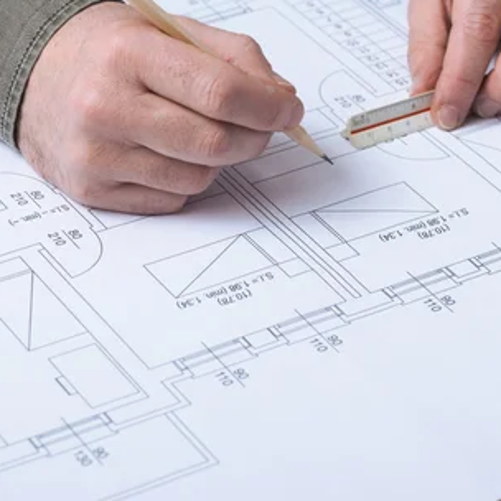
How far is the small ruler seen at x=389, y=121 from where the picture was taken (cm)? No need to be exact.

Roughly 78 cm.

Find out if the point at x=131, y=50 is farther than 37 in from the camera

No.

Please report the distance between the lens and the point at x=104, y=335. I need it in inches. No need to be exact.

Roughly 27 in.

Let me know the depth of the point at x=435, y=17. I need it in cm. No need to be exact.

Roughly 81 cm.

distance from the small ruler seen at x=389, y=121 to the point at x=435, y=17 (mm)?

Roughly 57 mm.

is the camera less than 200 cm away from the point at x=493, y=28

Yes.

